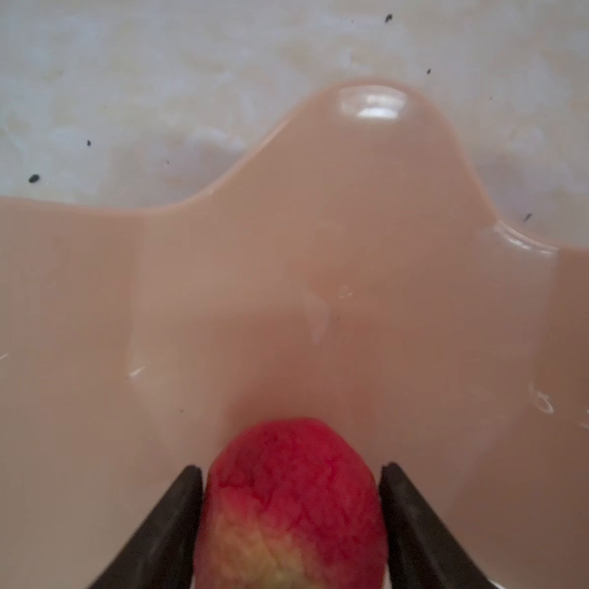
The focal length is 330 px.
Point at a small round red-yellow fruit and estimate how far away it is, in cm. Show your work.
Position in the image: (292, 503)
Edges: (203, 503), (380, 503)
Size in pixels = 380 - 203 = 177 px
True size ≈ 4.1 cm
Distance = focal length * true size / size in pixels = 330 * 4.1 / 177 = 7.6 cm
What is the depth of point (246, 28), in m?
0.150
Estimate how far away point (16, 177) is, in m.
0.136
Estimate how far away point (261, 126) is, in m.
0.142
